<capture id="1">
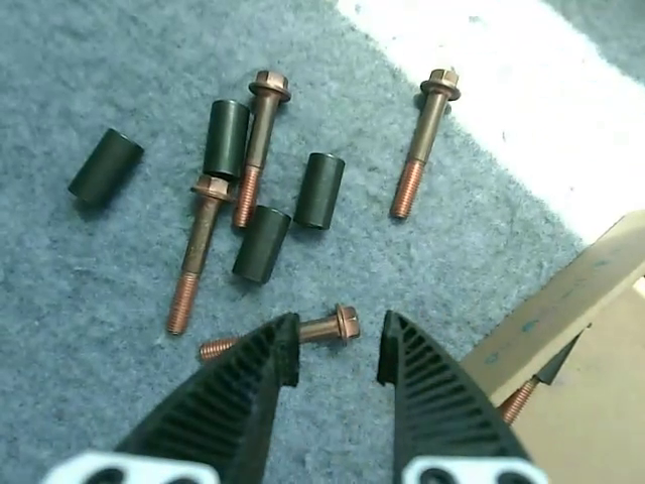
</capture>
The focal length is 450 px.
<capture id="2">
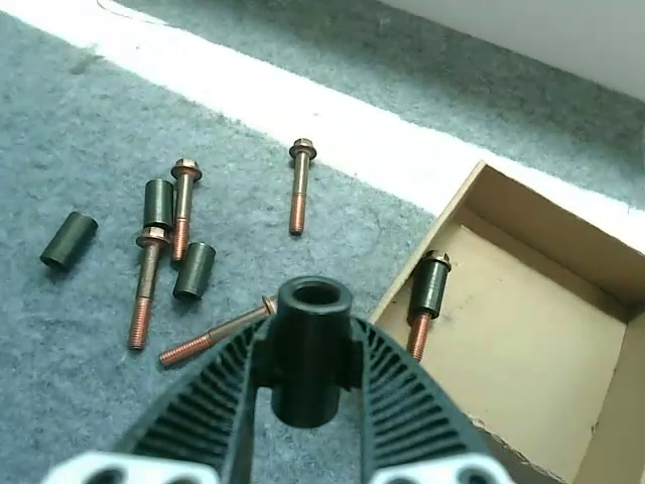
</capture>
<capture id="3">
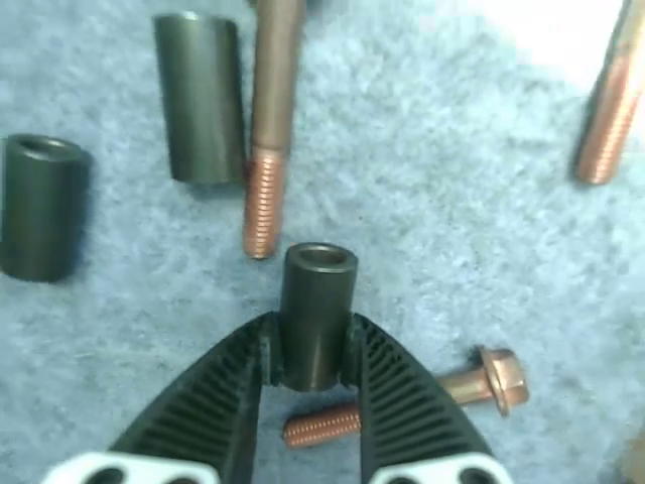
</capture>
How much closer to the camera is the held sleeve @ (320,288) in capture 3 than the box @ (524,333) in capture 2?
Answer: 0.192 metres.
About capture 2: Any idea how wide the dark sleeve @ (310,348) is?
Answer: 0.021 metres.
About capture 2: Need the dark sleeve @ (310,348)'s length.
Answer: 0.038 metres.
